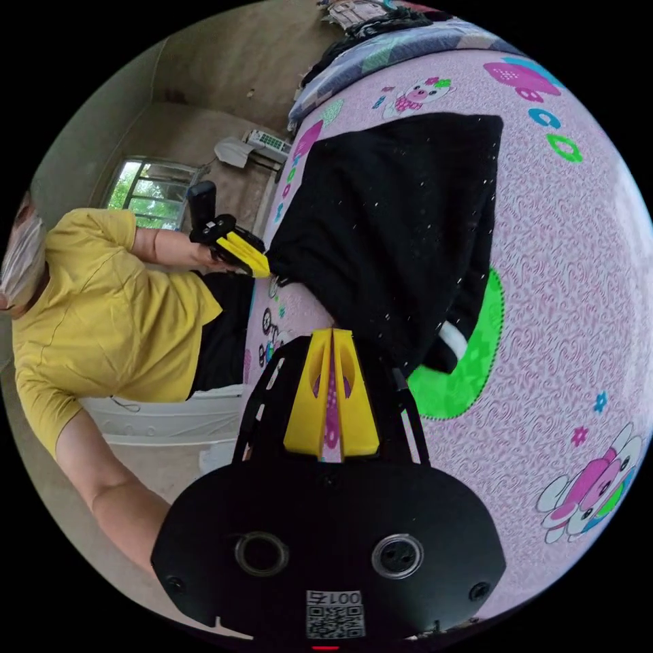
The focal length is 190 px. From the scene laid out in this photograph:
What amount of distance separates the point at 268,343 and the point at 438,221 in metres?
0.34

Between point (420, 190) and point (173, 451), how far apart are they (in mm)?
1208

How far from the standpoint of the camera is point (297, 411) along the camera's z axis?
2.81 inches

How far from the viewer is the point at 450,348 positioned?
117 millimetres

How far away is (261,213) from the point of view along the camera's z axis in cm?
231.8

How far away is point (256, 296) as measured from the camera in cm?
45.1

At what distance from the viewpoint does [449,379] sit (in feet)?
0.42

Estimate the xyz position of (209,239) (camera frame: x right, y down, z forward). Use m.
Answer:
(-0.180, -0.140, 0.237)

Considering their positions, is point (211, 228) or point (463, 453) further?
point (211, 228)

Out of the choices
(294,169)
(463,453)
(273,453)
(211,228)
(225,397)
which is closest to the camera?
(273,453)

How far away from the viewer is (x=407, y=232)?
0.439 feet

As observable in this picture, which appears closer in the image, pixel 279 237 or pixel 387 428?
pixel 387 428

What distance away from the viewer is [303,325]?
279 millimetres

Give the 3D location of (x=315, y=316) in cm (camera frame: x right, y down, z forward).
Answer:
(-1.8, -2.3, 25.6)

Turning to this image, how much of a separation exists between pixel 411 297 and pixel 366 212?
92 mm

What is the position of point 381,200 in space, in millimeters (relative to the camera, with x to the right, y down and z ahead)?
(47, -121, 148)

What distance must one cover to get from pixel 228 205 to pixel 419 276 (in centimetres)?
282.8

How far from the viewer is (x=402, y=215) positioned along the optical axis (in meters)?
0.14

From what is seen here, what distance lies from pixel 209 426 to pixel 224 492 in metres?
1.80

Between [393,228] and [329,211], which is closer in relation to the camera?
[393,228]

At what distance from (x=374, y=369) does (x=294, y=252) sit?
229mm

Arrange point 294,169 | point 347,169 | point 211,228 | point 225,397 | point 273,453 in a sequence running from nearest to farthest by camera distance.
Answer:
point 273,453
point 347,169
point 211,228
point 294,169
point 225,397

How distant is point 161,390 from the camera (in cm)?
35.9
